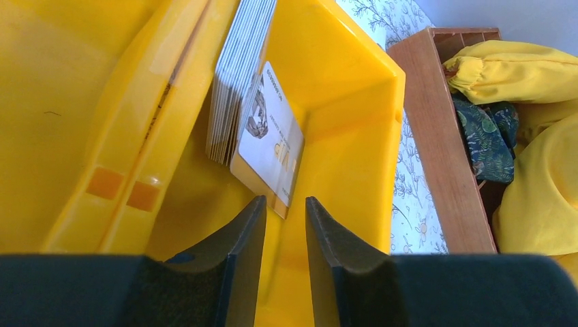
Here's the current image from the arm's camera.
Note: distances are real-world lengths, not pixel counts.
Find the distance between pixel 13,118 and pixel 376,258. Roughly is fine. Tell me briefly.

Straight line: 0.15 meters.

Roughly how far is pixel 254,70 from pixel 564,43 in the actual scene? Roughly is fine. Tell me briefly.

About 0.57 meters, straight-line.

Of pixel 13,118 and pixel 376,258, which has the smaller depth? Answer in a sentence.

Pixel 376,258 is closer.

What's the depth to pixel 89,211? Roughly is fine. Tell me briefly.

0.07 meters or so.

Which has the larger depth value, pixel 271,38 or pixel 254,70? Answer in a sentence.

That's pixel 271,38.

